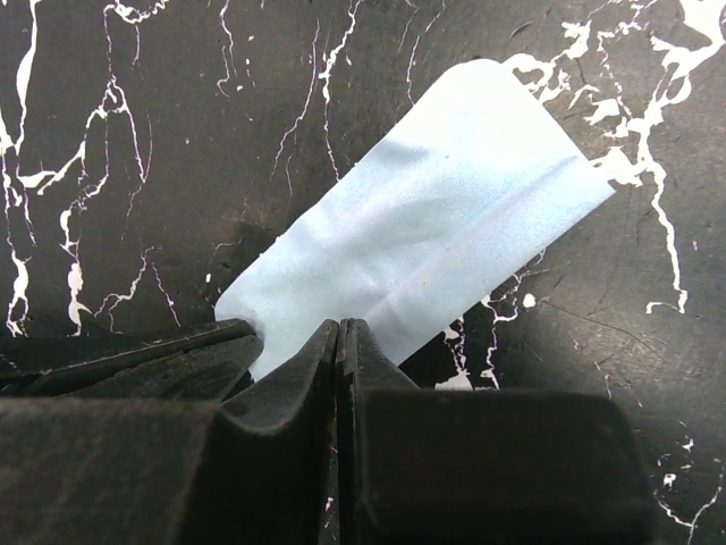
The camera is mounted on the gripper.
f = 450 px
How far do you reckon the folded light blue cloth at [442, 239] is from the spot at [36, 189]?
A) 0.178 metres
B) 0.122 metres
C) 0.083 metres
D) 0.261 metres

A)

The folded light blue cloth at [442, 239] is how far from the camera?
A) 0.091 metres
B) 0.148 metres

B)

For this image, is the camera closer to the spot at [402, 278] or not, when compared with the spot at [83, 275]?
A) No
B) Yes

B)

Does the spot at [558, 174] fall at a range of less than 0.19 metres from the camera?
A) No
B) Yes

B)

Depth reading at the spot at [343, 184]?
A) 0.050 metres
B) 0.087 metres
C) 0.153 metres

C)

